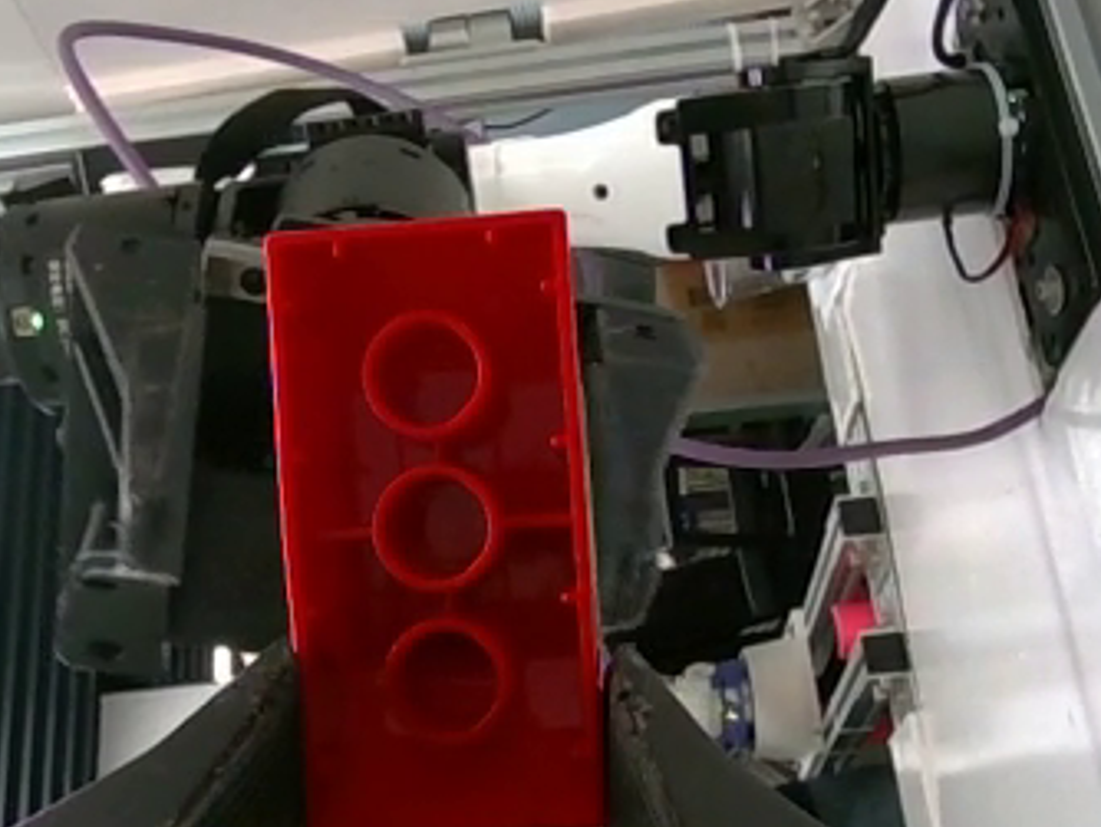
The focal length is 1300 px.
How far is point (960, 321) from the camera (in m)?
0.695
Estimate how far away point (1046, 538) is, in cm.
60.0
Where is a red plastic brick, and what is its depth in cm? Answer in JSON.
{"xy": [433, 462], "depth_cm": 13.1}
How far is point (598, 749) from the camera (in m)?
0.131
